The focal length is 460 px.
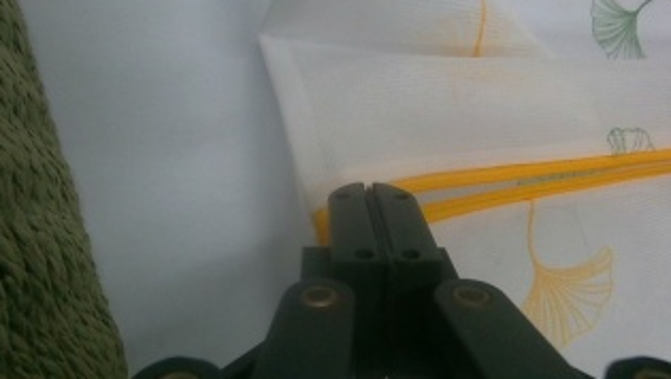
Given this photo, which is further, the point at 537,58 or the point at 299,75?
the point at 537,58

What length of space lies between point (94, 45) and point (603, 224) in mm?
230

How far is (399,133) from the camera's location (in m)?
0.187

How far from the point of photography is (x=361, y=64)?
0.185 meters

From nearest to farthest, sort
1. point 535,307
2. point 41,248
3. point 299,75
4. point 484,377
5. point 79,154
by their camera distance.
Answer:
1. point 484,377
2. point 41,248
3. point 79,154
4. point 299,75
5. point 535,307

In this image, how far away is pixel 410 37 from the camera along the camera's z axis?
192 mm

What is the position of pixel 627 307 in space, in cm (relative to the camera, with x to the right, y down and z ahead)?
(14.6, 5.9, 23.2)

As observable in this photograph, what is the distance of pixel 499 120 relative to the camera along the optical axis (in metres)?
0.205

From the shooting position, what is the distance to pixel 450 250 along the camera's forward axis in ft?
0.618

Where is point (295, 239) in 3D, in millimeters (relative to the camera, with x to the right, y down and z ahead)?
(-15, 18, 170)

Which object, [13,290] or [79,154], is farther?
[79,154]

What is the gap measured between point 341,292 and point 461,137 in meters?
0.139

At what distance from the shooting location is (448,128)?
0.195 meters

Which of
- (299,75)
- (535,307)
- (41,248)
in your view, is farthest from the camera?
(535,307)

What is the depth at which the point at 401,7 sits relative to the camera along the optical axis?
18.9cm

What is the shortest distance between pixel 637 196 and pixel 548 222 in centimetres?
6.0

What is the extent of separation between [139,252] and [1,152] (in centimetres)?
6.2

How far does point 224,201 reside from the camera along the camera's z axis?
161 mm

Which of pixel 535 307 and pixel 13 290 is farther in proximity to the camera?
pixel 535 307

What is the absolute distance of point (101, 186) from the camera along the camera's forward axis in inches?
5.81

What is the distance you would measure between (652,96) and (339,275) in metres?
0.234

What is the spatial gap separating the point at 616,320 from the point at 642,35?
0.145 metres

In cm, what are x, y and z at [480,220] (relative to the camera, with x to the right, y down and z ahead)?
(6.1, 1.3, 19.6)
